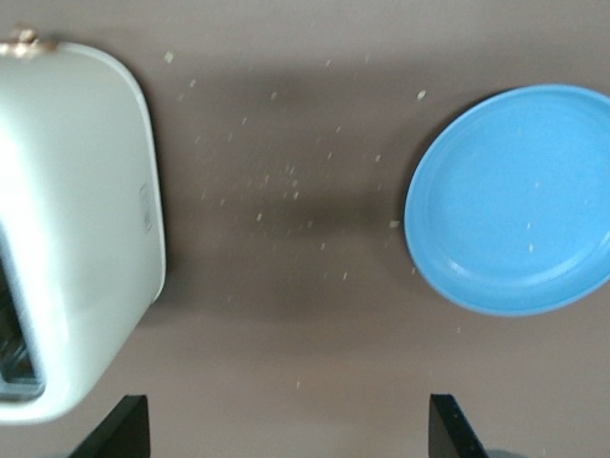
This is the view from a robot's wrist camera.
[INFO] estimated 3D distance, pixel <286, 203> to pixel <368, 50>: 14.1 centimeters.
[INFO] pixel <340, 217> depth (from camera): 41.4 centimeters.
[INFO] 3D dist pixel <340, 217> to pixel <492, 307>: 15.9 centimeters.
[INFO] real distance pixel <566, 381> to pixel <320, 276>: 27.8 centimeters.
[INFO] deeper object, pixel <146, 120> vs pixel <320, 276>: Pixel <320, 276>.
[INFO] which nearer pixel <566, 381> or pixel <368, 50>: Pixel <368, 50>.
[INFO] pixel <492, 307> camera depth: 42.1 centimeters.
